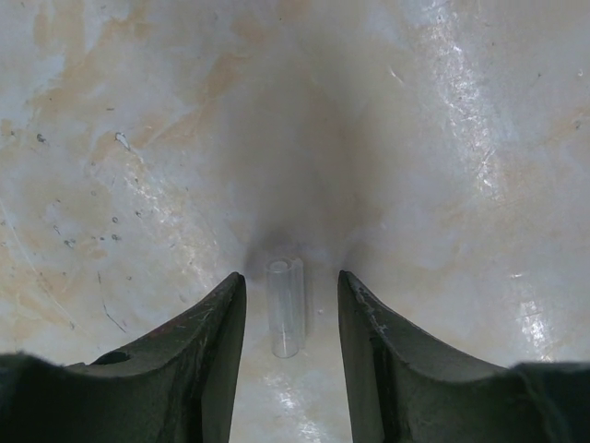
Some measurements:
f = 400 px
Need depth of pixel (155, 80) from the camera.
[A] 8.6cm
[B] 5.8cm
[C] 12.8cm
[C]

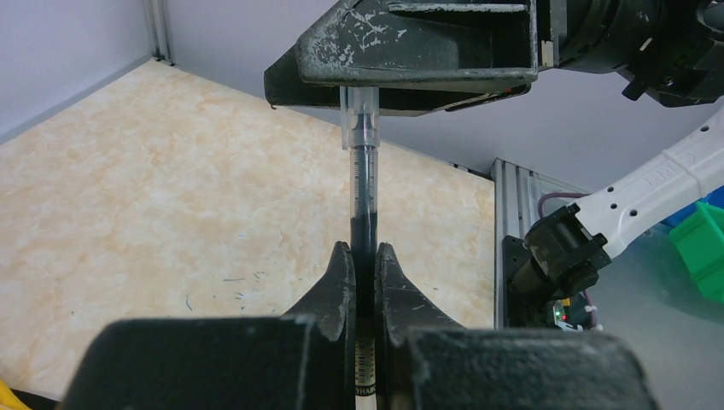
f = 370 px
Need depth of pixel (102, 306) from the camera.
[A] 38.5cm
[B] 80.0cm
[A]

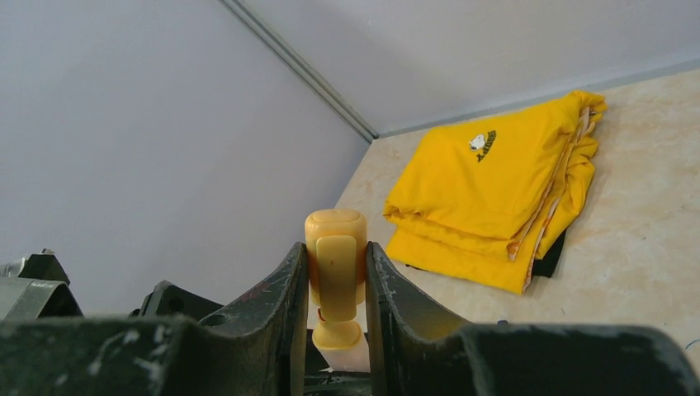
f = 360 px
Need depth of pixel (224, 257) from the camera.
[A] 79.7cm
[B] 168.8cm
[A]

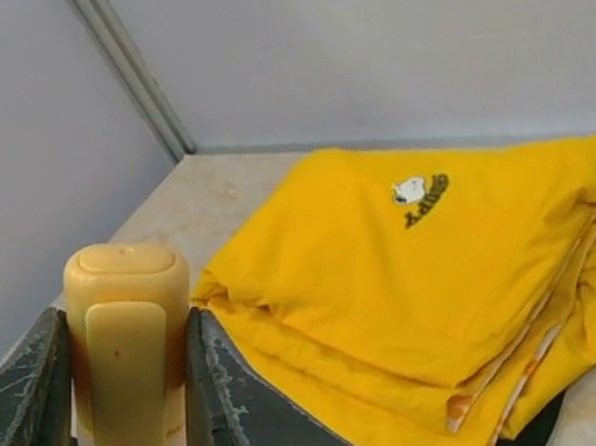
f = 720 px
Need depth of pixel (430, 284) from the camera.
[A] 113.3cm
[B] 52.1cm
[B]

